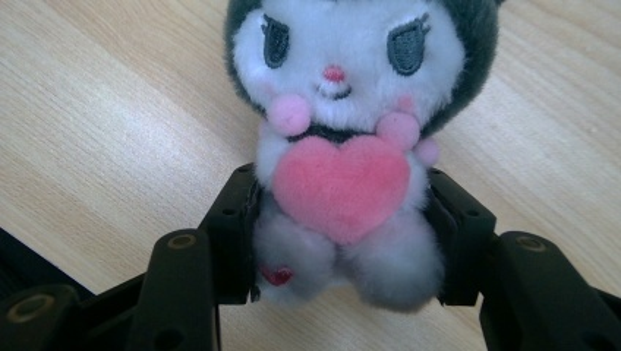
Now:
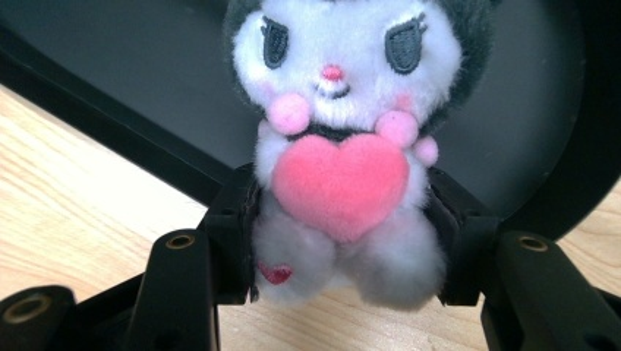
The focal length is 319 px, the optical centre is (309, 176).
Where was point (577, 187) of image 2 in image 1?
out of view
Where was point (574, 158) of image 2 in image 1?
out of view
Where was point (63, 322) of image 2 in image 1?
on the gripper
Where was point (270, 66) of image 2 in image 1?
moved
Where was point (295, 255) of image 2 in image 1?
moved
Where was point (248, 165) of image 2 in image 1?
on the gripper
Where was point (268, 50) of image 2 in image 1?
moved
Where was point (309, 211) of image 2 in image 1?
moved
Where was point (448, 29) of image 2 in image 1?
moved
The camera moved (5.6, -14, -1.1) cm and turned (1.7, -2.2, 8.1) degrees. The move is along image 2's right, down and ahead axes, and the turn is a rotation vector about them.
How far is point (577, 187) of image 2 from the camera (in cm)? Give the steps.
In image 1: out of view, so can't triangulate
Estimated depth ≈ 11.1 cm
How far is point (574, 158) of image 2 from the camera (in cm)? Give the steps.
In image 1: out of view, so can't triangulate
Estimated depth ≈ 12.0 cm
